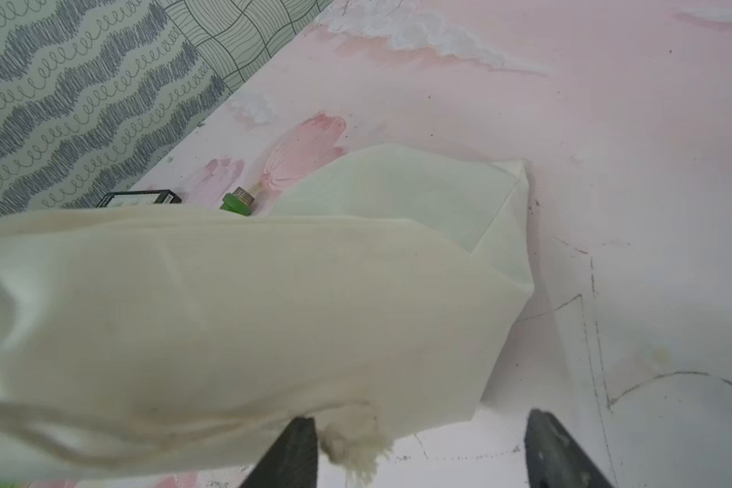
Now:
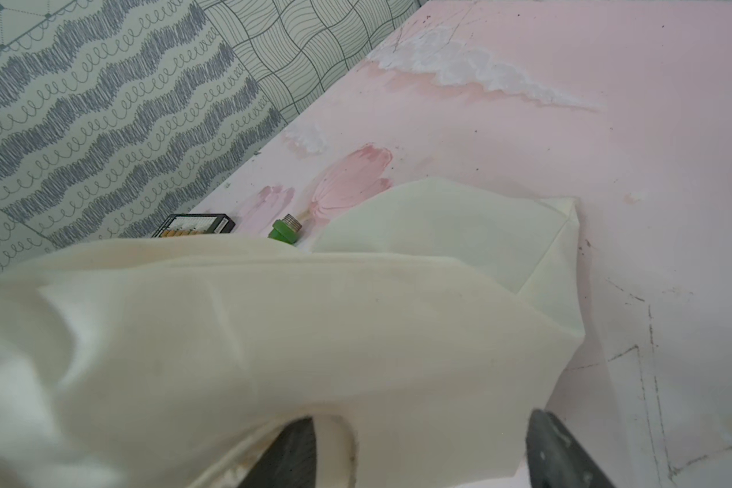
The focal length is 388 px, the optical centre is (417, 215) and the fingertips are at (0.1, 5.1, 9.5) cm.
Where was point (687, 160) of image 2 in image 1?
[626, 121]
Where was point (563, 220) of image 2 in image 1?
[514, 182]
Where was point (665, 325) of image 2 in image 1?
[605, 274]
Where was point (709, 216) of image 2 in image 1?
[643, 173]
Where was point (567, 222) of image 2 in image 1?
[517, 184]
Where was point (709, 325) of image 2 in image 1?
[642, 271]
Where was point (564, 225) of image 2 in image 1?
[514, 186]
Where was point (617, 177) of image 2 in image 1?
[564, 139]
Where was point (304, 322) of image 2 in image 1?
[260, 286]
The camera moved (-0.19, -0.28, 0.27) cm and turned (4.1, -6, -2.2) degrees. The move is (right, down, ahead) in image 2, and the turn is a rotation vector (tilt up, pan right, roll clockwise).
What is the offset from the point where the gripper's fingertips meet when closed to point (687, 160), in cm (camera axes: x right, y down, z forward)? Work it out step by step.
In image 1: (626, 121)
Lens distortion: small
With the camera's turn undone = (626, 121) rotated by (-4.1, 6, 2.2) degrees = (681, 154)
Disparity in x = 681 - 687 = -6 px, too small to triangulate
Depth ≈ 26.6 cm
Right of the camera ≈ 18.5 cm
Down from the camera ≈ -3.5 cm
From the fingertips = (right, down, depth) - fingertips = (18.5, -3.5, 26.6) - (0.1, 5.1, 9.5) = (18.4, -8.6, 17.1) cm
Between the fingers? no
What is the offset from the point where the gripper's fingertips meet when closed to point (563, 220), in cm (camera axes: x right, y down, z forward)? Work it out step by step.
In image 1: (514, 182)
Lens distortion: small
With the camera's turn undone = (514, 182) rotated by (-4.1, 6, 2.2) degrees = (559, 214)
Disparity in y = 214 - 220 = -6 px, too small to triangulate
Depth ≈ 26.4 cm
Right of the camera = (x - centre x) × depth / focal length = (563 - 417) × 26.4 / 388 = 9.9 cm
Down from the camera = (y - centre y) × depth / focal length = (220 - 215) × 26.4 / 388 = 0.3 cm
From the fingertips = (right, down, depth) - fingertips = (9.9, 0.3, 26.4) - (0.1, 5.1, 9.5) = (9.8, -4.8, 16.9) cm
Between the fingers? no
